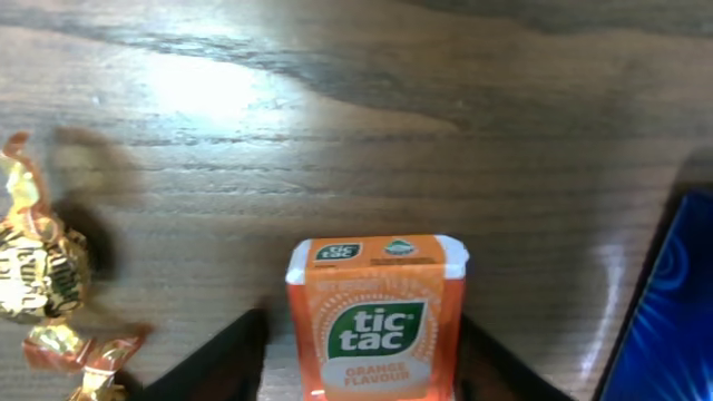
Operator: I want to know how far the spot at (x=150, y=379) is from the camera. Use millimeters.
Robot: around 104 mm
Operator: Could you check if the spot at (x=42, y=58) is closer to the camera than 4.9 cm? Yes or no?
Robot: no
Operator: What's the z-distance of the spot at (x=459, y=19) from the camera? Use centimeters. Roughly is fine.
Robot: around 7 cm
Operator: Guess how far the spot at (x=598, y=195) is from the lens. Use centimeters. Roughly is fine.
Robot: around 9 cm
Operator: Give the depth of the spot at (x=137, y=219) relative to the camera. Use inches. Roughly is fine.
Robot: around 3 in
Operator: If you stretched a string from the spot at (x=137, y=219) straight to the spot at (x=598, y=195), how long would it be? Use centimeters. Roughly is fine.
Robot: around 11 cm
